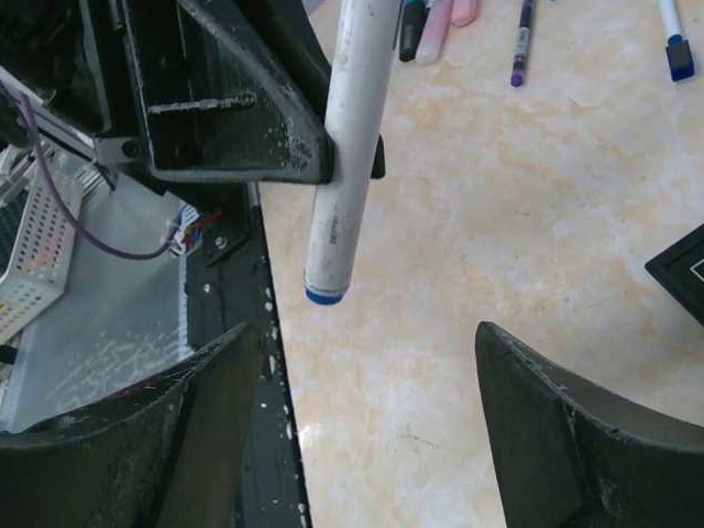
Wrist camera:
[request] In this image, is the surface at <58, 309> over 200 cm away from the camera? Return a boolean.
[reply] false
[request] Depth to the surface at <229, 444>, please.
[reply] 11.7 cm
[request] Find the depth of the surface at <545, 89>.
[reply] 37.0 cm
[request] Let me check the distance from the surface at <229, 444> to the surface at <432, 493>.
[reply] 21.1 cm
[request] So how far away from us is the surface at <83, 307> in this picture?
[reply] 70.5 cm
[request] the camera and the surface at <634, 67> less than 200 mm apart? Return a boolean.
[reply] false
